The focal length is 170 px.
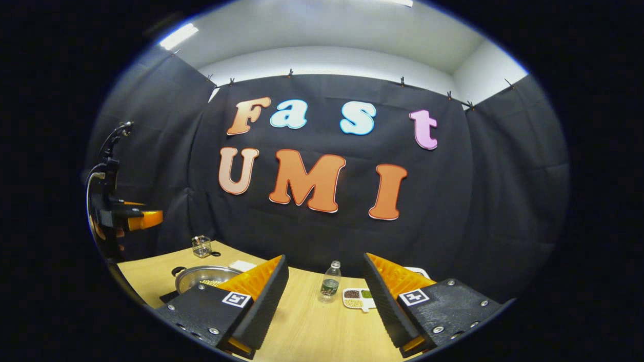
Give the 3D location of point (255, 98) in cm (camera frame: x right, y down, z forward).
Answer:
(-40.9, -60.1, 89.3)

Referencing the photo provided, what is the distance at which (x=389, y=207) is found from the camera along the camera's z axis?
73.7 cm

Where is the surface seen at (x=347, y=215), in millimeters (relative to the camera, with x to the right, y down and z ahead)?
(122, 177, 765)

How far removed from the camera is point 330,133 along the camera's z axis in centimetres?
81.2

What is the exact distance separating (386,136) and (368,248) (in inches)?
24.76

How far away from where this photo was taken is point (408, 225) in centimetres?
71.9

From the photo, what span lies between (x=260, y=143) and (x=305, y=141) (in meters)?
0.259

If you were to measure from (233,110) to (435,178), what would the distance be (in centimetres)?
127.6

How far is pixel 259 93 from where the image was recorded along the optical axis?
2.939ft

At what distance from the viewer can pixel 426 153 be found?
73.4 centimetres

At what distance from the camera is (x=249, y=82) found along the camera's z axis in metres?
0.922

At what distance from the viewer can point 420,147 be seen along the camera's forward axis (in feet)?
2.428

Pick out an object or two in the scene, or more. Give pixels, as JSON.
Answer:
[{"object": "clear bottle", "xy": [330, 281]}, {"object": "little glass jar", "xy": [201, 246]}]

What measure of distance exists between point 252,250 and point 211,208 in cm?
37.8

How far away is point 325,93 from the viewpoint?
2.726 feet
